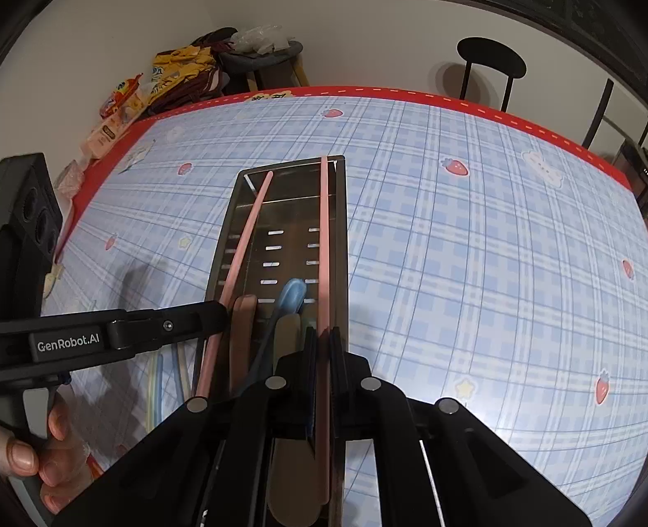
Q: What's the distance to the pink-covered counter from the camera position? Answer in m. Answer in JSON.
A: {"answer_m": null}
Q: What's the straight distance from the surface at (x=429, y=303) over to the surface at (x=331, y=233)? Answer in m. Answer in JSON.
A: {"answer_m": 0.086}
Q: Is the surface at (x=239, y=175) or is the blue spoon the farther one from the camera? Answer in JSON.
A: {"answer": "surface at (x=239, y=175)"}
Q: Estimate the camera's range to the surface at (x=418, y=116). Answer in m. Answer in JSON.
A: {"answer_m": 0.279}
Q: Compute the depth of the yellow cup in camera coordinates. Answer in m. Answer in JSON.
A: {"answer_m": null}
